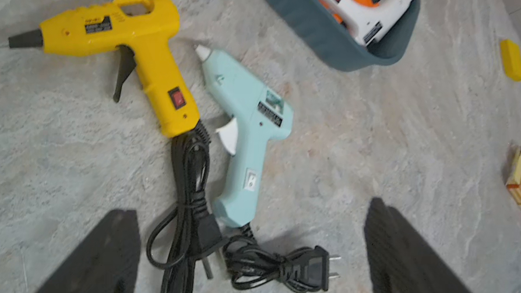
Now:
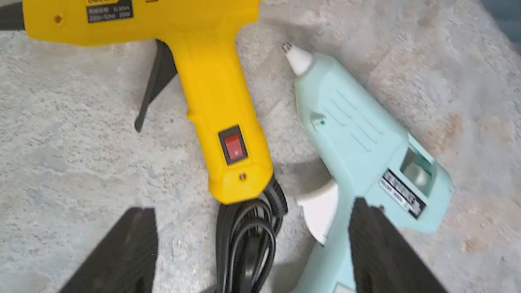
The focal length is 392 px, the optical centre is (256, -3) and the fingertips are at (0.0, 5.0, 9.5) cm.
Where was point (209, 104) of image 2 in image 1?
[160, 76]
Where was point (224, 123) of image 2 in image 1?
[170, 86]
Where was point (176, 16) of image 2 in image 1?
[136, 29]
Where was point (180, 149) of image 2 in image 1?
[139, 119]
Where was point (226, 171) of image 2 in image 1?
[175, 114]
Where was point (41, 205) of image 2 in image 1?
[48, 168]
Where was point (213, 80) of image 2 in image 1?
[160, 63]
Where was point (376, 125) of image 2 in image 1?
[250, 78]
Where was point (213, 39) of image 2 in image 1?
[157, 41]
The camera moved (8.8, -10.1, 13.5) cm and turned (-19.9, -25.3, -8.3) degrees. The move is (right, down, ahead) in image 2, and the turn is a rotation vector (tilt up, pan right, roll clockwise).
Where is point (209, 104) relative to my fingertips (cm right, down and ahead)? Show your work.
Same point in image 1: (160, 76)
Lens distortion: small
With the camera's turn undone = (160, 76) rotated by (19.9, 25.3, 8.3) degrees = (337, -65)
Disparity in y = -65 − 104 = -169 px
Pixels from centre = -65 − (-3) = -62 px
Depth = (focal length × move down − pixels from centre × move ahead) / disparity = (392 × (-10.1) − (-62) × 13.5) / (-169) = (-3959.2 − (-837)) / (-169) = -3122.2 / (-169) = 18.5 cm
Right of the camera ≈ -2.2 cm
Down from the camera ≈ 4.7 cm
Offset = (right, down, depth) − fingertips = (-2.2, 4.7, 18.5) − (0.0, 5.0, 9.5) = (-2.2, -0.3, 9.0) cm
Between the fingers? no
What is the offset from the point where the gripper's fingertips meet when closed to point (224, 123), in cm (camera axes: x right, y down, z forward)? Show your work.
Same point in image 1: (170, 86)
Lens distortion: small
With the camera's turn undone = (170, 86) rotated by (19.9, 25.3, 8.3) degrees = (345, -54)
Disparity in y = -54 − 123 = -177 px
Pixels from centre = -54 − (-3) = -51 px
Depth = (focal length × move down − pixels from centre × move ahead) / disparity = (392 × (-10.1) − (-51) × 13.5) / (-177) = (-3959.2 − (-688.5)) / (-177) = -3270.7 / (-177) = 18.5 cm
Right of the camera ≈ -1.5 cm
Down from the camera ≈ 5.6 cm
Offset = (right, down, depth) − fingertips = (-1.5, 5.6, 18.5) − (0.0, 5.0, 9.5) = (-1.5, 0.6, 9.0) cm
Between the fingers? no
